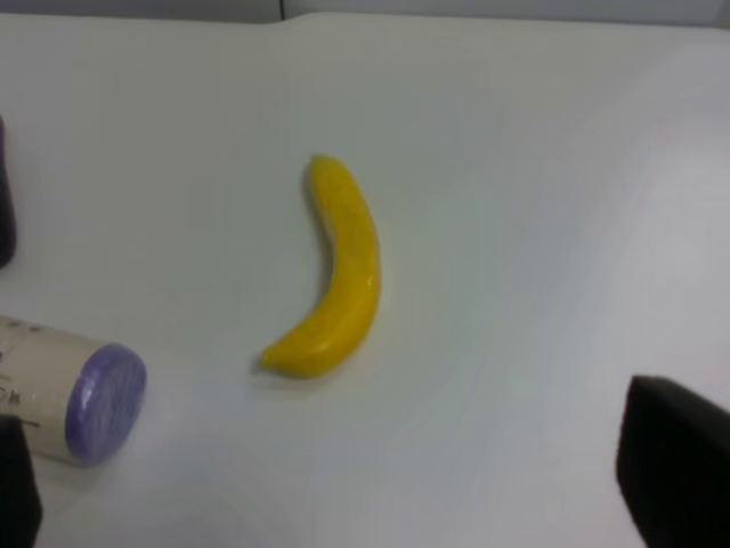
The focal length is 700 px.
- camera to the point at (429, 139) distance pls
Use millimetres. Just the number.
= 531
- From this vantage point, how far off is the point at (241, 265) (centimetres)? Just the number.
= 46.0
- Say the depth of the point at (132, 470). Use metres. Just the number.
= 0.379
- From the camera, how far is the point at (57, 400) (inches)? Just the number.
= 13.3
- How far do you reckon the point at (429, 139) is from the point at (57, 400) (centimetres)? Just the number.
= 32.0
